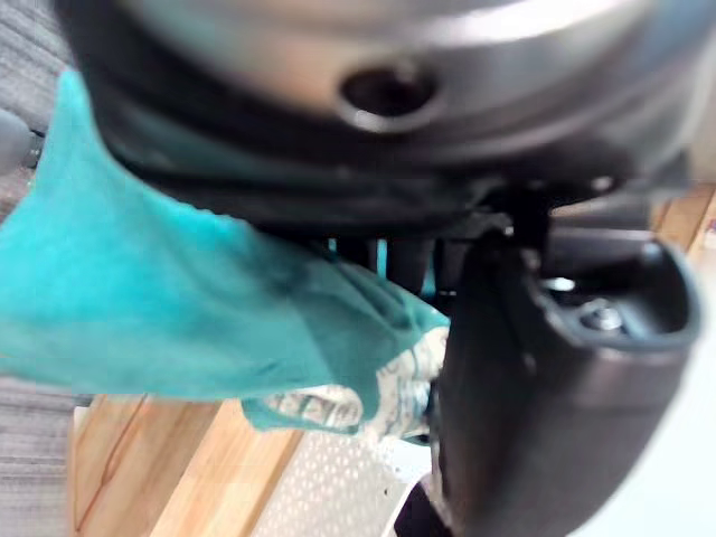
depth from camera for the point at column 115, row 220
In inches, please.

About 3.5 inches

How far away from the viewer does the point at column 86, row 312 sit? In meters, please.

About 0.082 meters

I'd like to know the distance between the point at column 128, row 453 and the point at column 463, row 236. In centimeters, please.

About 50.4 centimeters

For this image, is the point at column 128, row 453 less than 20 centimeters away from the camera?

No

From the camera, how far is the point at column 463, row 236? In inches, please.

About 2.8 inches

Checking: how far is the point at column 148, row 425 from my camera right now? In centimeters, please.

About 38.9 centimeters

